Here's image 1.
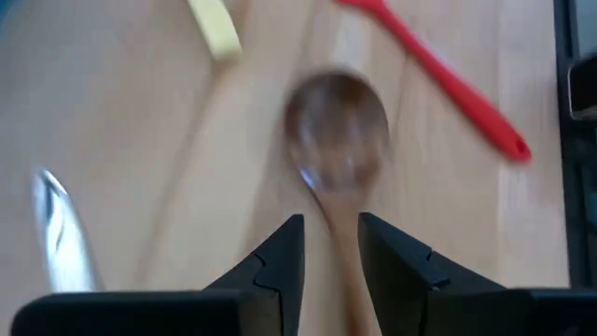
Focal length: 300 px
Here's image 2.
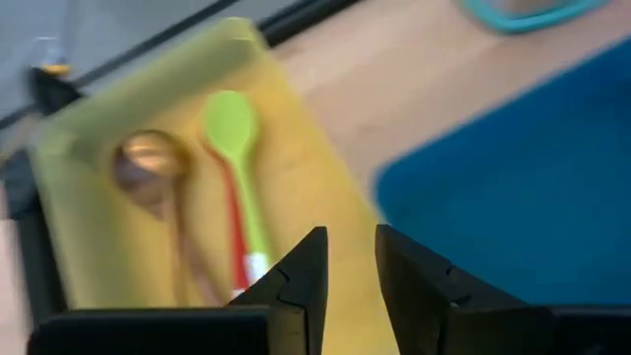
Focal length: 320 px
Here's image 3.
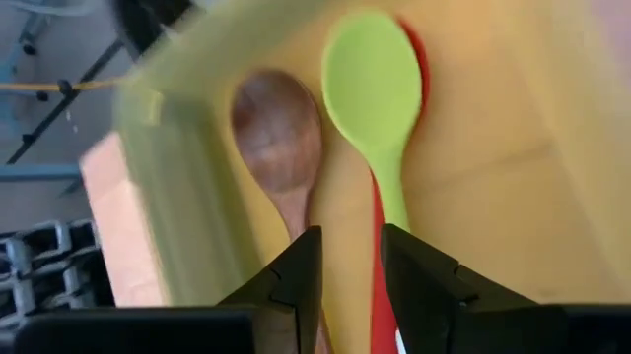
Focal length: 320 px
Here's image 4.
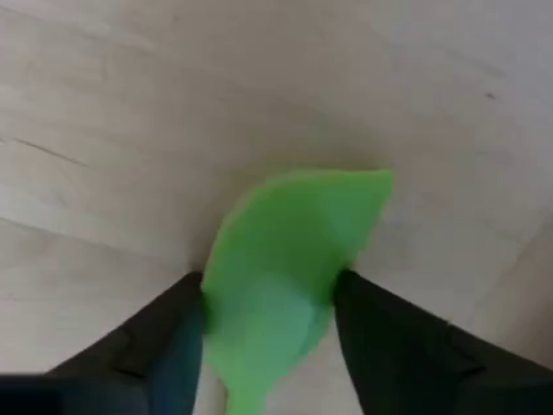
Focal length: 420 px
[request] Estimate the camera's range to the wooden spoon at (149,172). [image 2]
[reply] The wooden spoon at (149,172) sits about 0.270 meters away.
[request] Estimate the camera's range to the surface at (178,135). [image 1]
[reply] The camera is 0.170 meters from the surface at (178,135).
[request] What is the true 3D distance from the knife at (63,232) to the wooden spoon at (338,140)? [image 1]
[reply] Estimated: 0.149 meters.
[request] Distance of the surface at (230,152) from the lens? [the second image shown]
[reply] Somewhere near 0.271 meters.
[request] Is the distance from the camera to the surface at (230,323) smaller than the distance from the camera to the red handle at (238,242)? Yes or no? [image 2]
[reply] yes
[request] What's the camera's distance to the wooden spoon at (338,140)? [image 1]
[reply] Looks like 0.171 meters.
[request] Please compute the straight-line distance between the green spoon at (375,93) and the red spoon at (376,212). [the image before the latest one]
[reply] About 0.061 meters, straight-line.
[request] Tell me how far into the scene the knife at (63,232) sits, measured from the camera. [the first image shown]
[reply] 0.149 meters, roughly.
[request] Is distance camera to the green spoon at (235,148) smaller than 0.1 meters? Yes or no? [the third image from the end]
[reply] no
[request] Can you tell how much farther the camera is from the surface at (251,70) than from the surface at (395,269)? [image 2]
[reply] 0.223 meters.
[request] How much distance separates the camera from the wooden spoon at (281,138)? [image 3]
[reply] The camera is 0.184 meters from the wooden spoon at (281,138).
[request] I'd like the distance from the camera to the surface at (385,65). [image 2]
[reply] About 0.296 meters from the camera.
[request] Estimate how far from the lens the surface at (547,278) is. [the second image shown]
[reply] 0.225 meters.
